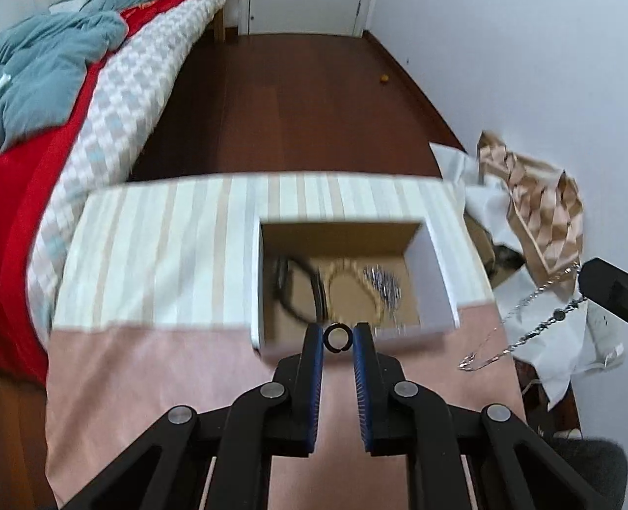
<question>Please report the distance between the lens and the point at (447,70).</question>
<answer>~108.1 cm.</answer>
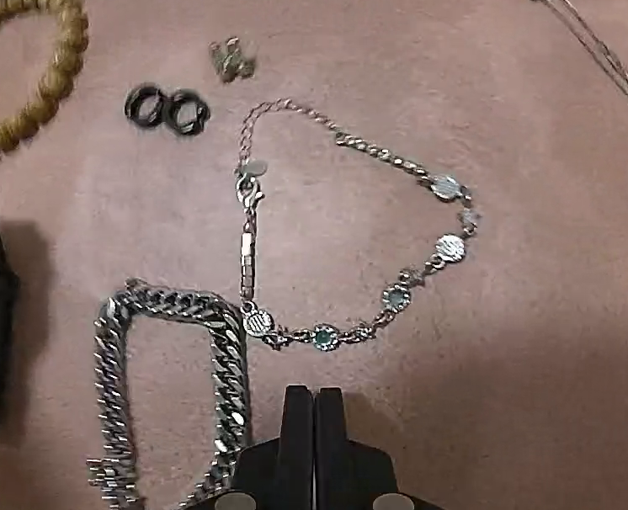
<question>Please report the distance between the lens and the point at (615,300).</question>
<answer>~12.1 cm.</answer>
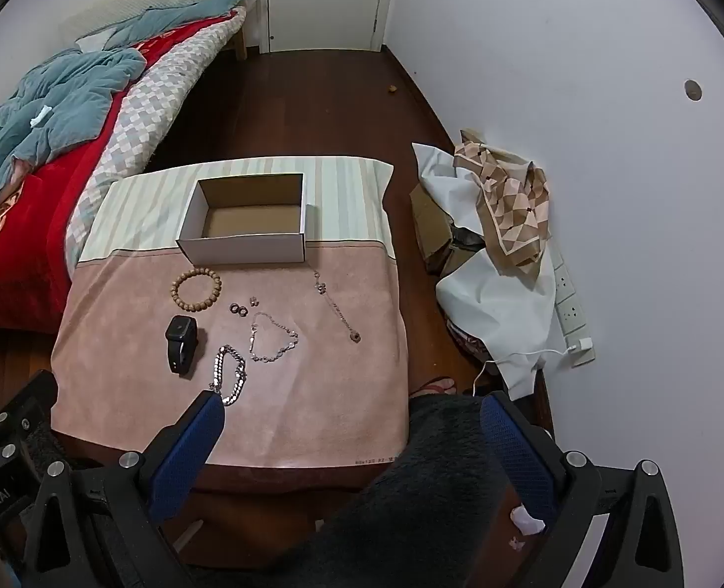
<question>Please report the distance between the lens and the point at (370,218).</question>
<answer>~50.1 cm.</answer>
